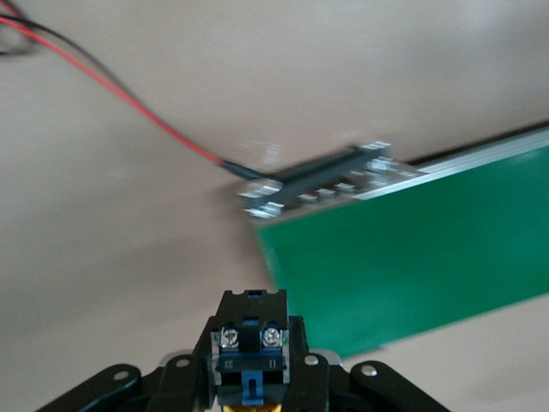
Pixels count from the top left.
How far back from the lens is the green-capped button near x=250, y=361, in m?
0.119 m.
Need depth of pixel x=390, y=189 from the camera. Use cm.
24.6 cm.
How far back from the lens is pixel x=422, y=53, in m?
0.281 m.
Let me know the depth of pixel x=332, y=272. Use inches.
10.5 in.
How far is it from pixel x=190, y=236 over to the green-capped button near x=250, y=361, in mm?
209 mm.
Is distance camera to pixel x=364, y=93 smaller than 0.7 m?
Yes.
